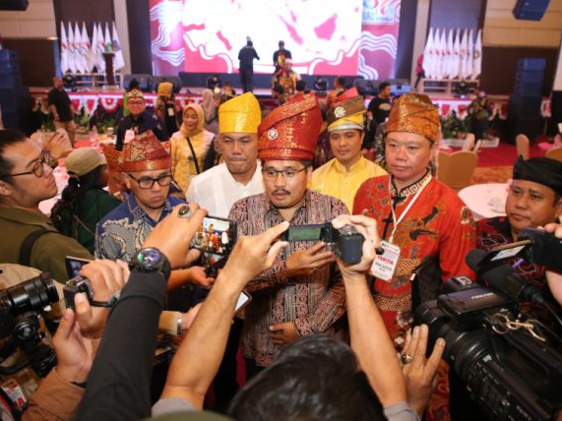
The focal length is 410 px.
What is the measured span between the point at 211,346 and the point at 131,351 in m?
0.27

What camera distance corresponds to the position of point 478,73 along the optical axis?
12.4 meters

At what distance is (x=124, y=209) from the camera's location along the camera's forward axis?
6.77 feet

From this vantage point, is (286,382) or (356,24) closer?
(286,382)

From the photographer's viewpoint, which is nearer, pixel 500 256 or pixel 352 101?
pixel 500 256

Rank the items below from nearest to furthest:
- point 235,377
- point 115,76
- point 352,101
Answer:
1. point 235,377
2. point 352,101
3. point 115,76

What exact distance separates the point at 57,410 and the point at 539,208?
211 centimetres

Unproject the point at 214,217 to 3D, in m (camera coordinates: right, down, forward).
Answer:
(-0.19, 0.02, 1.21)

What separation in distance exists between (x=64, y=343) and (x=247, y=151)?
1.68m

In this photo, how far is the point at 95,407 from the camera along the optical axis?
61 cm

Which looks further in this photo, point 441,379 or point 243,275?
point 441,379

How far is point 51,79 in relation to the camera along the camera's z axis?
12592 mm

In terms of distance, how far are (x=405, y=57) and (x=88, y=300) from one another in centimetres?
1420

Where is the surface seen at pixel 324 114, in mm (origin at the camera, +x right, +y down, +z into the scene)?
(697, -1542, 6641)

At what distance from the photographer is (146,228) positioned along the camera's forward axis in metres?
2.02

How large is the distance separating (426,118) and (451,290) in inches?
44.5

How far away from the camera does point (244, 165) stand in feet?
8.52

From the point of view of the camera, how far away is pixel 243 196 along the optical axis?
271 cm

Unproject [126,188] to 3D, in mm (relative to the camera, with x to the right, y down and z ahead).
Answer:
(-903, -129, 2428)

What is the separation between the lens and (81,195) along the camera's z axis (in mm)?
2547

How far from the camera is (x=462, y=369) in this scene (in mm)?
1093

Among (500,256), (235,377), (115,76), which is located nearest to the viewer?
(500,256)

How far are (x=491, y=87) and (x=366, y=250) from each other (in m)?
14.3
